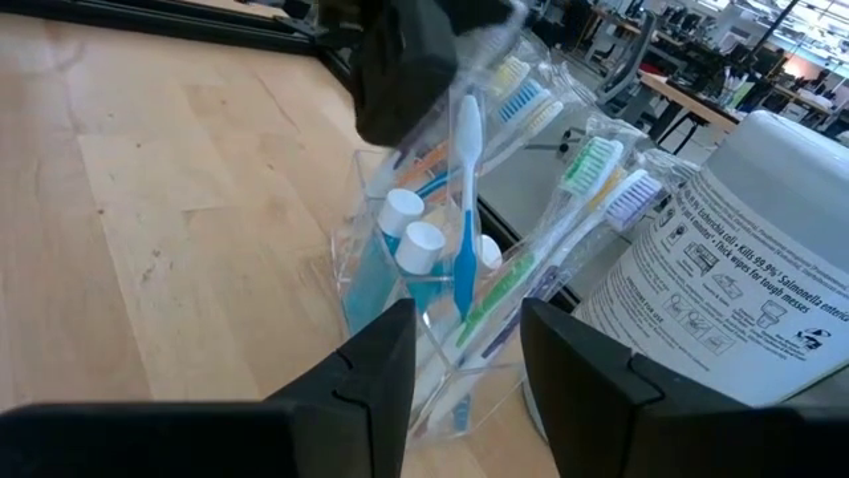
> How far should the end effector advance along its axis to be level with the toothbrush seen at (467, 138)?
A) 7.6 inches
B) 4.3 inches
B)
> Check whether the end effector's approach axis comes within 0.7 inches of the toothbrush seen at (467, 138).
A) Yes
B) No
B)
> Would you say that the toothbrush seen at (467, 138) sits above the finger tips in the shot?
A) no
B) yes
B)
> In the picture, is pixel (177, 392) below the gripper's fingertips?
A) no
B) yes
B)
